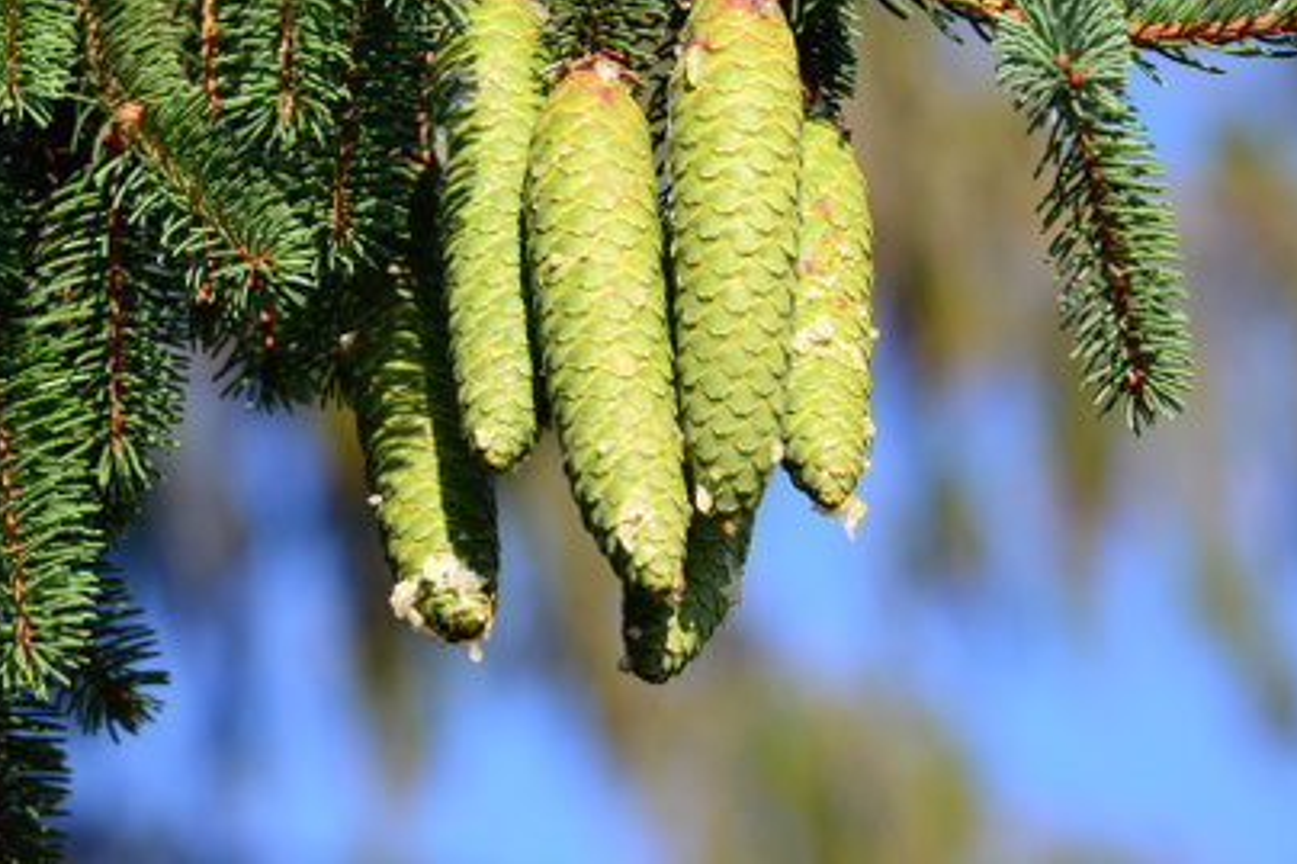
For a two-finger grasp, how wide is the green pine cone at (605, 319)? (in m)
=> Approximately 0.027 metres.
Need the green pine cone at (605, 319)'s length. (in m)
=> That's around 0.116 metres.
